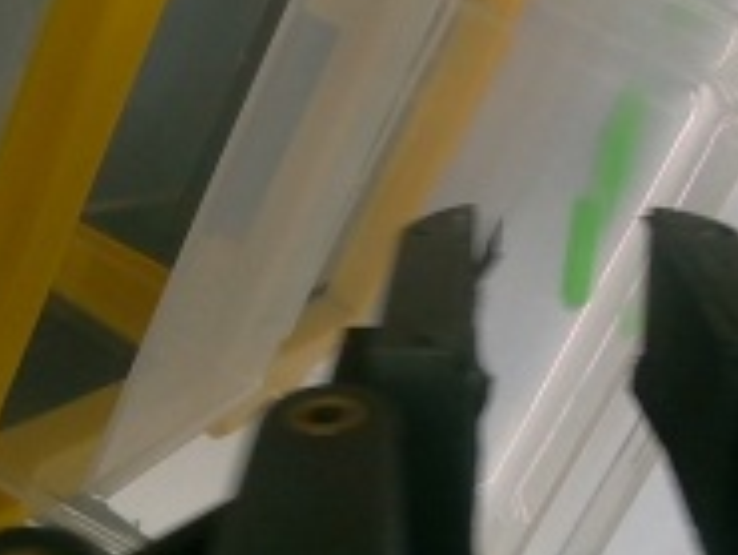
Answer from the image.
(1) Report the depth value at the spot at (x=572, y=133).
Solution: 12 inches
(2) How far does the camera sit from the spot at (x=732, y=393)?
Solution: 3 inches
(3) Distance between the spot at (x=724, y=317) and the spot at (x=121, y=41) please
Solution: 3 inches
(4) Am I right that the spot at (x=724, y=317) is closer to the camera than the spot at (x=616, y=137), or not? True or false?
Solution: true
